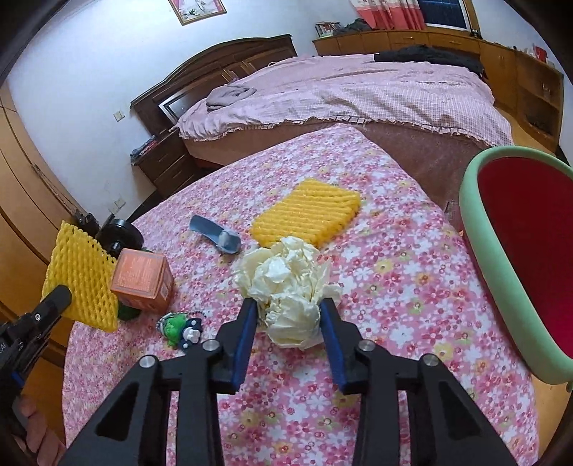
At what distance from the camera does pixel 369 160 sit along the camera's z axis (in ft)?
0.68

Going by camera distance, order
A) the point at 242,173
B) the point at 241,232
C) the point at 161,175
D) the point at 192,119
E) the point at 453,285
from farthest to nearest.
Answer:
the point at 161,175, the point at 192,119, the point at 242,173, the point at 241,232, the point at 453,285

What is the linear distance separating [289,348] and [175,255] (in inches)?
7.00

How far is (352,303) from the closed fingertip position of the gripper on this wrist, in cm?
4.1

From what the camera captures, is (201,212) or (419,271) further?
(201,212)

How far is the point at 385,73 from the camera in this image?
0.66m

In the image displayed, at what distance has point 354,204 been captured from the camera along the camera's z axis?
170 millimetres

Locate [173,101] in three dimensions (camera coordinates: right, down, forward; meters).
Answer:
(-1.020, -1.314, 1.439)

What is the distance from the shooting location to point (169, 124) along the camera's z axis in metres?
1.54

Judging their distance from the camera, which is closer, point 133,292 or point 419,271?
point 419,271

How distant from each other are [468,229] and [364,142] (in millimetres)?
177

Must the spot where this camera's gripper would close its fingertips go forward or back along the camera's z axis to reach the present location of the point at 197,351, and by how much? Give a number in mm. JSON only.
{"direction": "back", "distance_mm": 55}

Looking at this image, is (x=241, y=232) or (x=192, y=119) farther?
(x=192, y=119)

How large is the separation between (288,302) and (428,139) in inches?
21.73

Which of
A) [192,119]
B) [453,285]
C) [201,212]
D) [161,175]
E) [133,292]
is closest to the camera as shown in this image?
[453,285]

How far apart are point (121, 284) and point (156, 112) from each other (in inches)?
81.70

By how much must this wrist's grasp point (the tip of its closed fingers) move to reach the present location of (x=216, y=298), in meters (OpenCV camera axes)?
(-0.060, 0.004, 0.043)

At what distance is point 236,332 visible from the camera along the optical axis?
0.293ft

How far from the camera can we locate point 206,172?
67.60 inches

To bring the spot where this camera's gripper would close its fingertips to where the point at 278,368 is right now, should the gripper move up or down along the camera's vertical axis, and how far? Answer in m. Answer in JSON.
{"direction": "down", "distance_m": 0.038}

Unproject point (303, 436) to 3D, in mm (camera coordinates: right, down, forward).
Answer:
(9, 106, 91)

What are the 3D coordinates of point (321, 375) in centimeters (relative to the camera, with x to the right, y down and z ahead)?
(2.0, 7.4, 11.2)

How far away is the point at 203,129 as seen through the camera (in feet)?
3.86

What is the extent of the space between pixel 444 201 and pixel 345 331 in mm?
590

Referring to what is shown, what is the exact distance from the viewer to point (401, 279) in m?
0.13

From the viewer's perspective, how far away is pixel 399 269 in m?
0.13

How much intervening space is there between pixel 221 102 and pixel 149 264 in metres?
1.46
